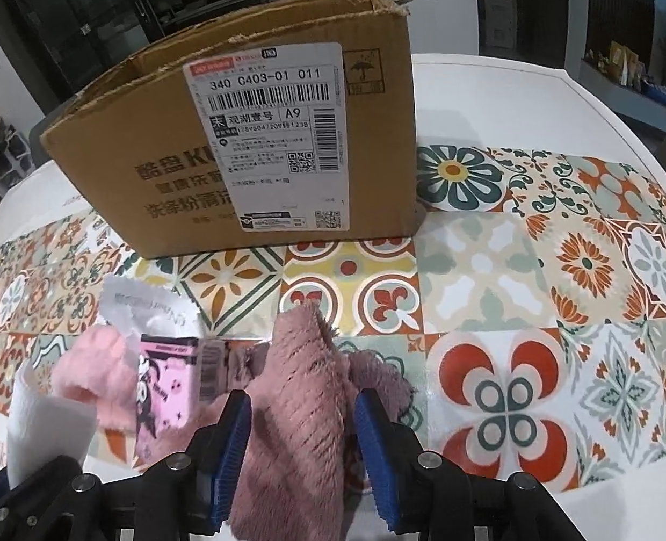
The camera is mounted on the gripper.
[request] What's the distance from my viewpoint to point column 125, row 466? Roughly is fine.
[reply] That's 6 inches.
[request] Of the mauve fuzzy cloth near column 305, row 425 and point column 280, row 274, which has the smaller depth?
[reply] The mauve fuzzy cloth near column 305, row 425, by the look of it.
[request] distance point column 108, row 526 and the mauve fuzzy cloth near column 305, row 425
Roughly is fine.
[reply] Roughly 3 inches.
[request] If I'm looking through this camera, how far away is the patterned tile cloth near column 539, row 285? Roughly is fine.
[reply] It's about 7 inches away.
